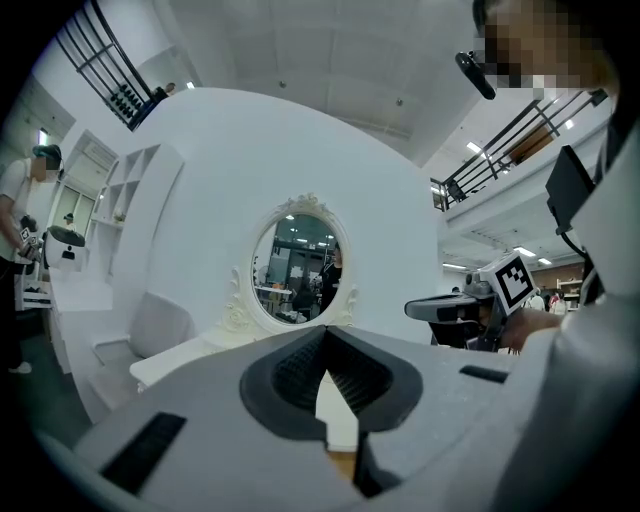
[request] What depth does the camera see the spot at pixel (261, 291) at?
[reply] 71.8 centimeters
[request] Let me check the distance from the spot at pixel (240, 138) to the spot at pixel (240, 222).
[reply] 72.3 centimeters
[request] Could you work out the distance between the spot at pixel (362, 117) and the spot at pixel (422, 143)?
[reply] 208.7 centimeters
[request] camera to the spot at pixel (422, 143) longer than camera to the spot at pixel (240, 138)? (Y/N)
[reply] Y
